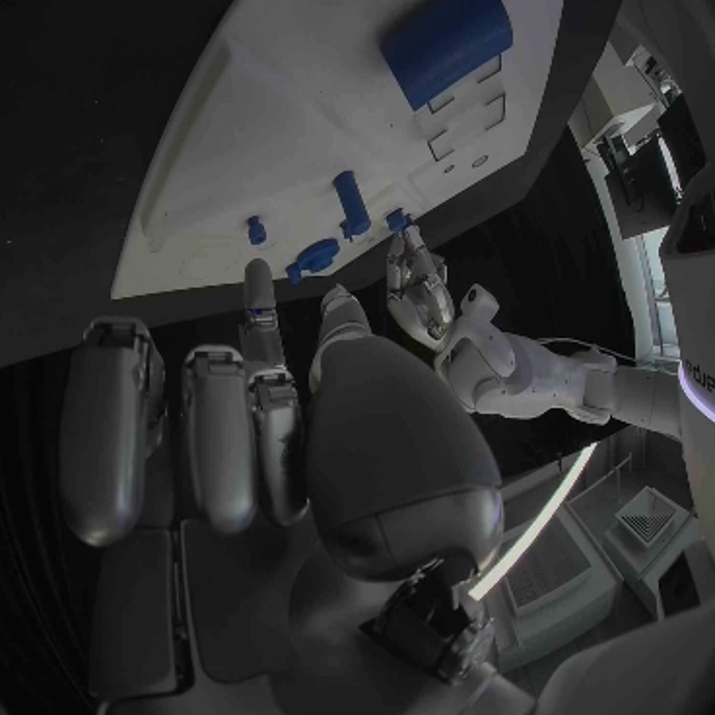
Point <156, 276> sits 7 inches from the camera.
The camera sees point <401, 222> at a depth of 12 inches.
Point <195, 125> is at a depth of 3 inches.
Of point <304, 96> and point <463, 84>, the one with the larger depth is point <463, 84>.
From the lens, point <337, 224> is about 11 inches away.
The camera depth at point <403, 208> is 13 inches.
